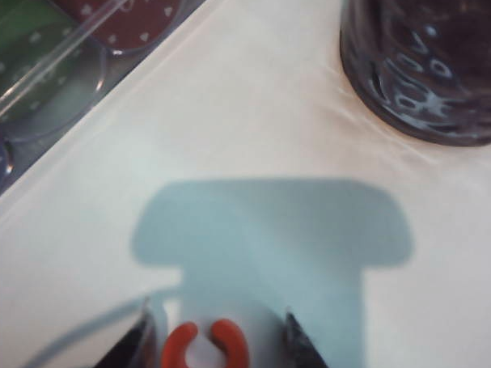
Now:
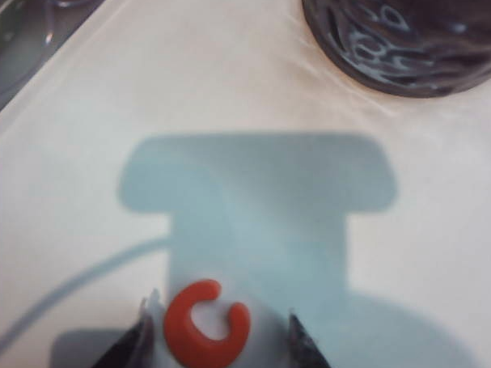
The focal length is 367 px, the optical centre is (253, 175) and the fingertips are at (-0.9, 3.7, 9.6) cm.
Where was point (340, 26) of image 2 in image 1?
[382, 77]
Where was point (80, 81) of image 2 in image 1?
[124, 124]
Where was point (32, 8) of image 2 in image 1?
[87, 56]
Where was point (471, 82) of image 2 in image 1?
out of view
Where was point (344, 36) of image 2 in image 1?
[387, 87]
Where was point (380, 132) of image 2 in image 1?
[419, 178]
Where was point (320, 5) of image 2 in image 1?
[361, 55]
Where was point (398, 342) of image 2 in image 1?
out of view
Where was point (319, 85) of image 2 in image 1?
[358, 131]
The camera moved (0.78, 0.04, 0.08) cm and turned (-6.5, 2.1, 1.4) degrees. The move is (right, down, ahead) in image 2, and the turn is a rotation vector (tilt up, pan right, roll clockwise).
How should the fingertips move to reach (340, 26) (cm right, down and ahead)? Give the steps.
Same point in image 1: (382, 77)
Lens distortion: small
With the camera's turn undone = (382, 77) rotated by (6.5, -2.1, -1.4) degrees = (369, 29)
Shift in x = 369 - 340 = 29 px
Pixels from centre = 369 - 253 = 116 px
Depth = (focal length * move right - pixels from centre * move ahead) / shift = (367 * 0.78 - 116 * 0.08) / 29 = (286.26 - 9.28) / 29 = 276.98 / 29 = 9.6 cm
Right of the camera = (x - centre x) * depth / focal length = (340 - 253) * 9.6 / 367 = 2.3 cm
Down from the camera = (y - centre y) * depth / focal length = (26 - 175) * 9.6 / 367 = -3.9 cm
From the fingertips = (right, down, depth) - fingertips = (2.3, -3.9, 9.6) - (-0.9, 3.7, 9.6) = (3.2, -7.6, 0.0) cm
If I closed now, would that point be between the fingertips? no
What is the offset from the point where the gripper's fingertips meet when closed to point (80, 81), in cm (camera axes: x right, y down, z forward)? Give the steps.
Same point in image 1: (124, 124)
Lens distortion: small
With the camera's turn undone = (124, 124) rotated by (6.5, -2.1, -1.4) degrees = (104, 83)
Shift in x = 104 - 80 = 24 px
Pixels from centre = 104 - 253 = -149 px
Depth = (focal length * move right - pixels from centre * move ahead) / shift = (367 * 0.78 - (-149) * 0.08) / 24 = (286.26 - (-11.92)) / 24 = 298.18 / 24 = 12.4 cm
Right of the camera = (x - centre x) * depth / focal length = (80 - 253) * 12.4 / 367 = -5.8 cm
Down from the camera = (y - centre y) * depth / focal length = (81 - 175) * 12.4 / 367 = -3.2 cm
From the fingertips = (right, down, depth) - fingertips = (-5.8, -3.2, 12.4) - (-0.9, 3.7, 9.6) = (-4.9, -6.9, 2.8) cm
If I closed now, would that point be between the fingertips? no
